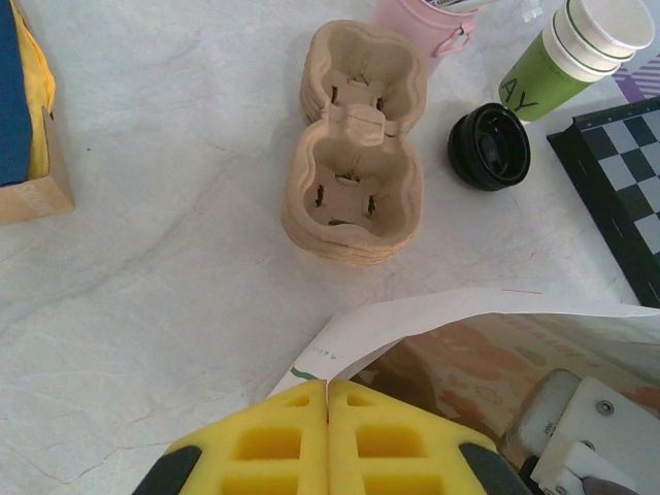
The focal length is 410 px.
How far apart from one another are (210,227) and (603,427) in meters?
0.300

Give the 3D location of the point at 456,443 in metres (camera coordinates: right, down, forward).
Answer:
(0.021, 0.030, 0.062)

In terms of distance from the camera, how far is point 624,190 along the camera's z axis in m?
0.460

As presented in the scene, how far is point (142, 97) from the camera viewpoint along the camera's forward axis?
14.75 inches

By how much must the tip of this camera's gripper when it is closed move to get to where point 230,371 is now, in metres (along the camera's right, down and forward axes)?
(-0.075, 0.063, 0.229)

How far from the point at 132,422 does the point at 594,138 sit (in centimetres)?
55.6

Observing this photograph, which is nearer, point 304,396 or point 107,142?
point 304,396

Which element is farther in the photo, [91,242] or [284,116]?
[284,116]

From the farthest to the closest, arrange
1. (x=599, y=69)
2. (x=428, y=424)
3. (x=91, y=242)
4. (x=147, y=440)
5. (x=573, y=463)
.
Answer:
(x=599, y=69), (x=91, y=242), (x=147, y=440), (x=573, y=463), (x=428, y=424)

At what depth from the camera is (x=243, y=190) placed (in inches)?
14.71

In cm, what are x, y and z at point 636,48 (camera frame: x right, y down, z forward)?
(29.1, -18.6, 37.4)

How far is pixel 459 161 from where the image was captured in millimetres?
424

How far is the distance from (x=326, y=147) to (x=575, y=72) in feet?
0.918

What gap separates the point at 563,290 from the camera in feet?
1.446

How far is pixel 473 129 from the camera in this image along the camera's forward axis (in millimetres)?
407

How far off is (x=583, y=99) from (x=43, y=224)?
2.155ft

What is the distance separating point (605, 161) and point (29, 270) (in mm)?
587

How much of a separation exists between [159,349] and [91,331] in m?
0.051

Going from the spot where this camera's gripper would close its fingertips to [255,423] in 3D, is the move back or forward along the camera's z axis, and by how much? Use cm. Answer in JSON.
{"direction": "back", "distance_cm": 2.2}

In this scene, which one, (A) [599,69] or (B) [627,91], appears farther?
(B) [627,91]

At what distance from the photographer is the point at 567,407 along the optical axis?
0.158 meters

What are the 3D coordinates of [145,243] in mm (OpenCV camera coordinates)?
(-148, -4, 334)

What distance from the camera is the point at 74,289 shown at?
30.9cm

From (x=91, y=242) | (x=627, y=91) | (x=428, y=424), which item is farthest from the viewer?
(x=627, y=91)

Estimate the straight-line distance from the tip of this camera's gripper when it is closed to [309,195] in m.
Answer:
0.245

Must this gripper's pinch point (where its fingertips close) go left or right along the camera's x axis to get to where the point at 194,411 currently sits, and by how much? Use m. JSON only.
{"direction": "left", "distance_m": 0.099}

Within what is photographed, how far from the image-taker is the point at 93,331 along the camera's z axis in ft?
0.994
